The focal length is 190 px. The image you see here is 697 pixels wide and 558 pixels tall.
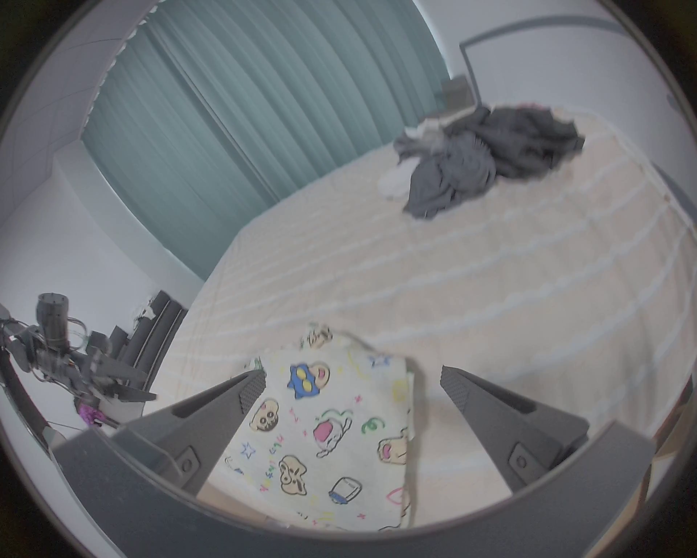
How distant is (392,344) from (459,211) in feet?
0.946

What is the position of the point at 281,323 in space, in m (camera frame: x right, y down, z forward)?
(-0.140, 0.092, 0.375)

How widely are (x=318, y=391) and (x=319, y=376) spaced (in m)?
0.016

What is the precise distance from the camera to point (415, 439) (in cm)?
15.2

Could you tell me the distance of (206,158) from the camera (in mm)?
1193

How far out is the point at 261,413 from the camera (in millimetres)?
211

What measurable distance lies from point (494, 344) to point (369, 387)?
0.147 m

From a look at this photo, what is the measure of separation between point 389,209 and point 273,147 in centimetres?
133.3

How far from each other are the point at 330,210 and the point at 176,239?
7.344 ft

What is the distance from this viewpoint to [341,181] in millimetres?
856

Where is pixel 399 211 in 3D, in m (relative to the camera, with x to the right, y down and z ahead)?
(0.125, -0.164, 0.430)

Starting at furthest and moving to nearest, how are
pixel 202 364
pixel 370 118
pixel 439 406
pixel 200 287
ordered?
pixel 200 287, pixel 370 118, pixel 202 364, pixel 439 406

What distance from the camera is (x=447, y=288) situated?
9.69 inches

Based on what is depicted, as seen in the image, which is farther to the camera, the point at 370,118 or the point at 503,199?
the point at 370,118

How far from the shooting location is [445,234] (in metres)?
0.309

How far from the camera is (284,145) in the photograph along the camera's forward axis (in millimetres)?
1220

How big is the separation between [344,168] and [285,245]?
2.266ft

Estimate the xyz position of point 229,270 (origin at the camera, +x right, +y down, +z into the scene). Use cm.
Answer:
(-59.5, -4.8, 84.6)

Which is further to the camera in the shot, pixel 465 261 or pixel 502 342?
pixel 465 261

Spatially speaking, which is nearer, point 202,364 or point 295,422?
point 295,422

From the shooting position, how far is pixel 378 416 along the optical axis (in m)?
0.152

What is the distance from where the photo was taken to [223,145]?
1143 mm

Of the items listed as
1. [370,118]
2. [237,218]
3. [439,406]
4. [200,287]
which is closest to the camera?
[439,406]
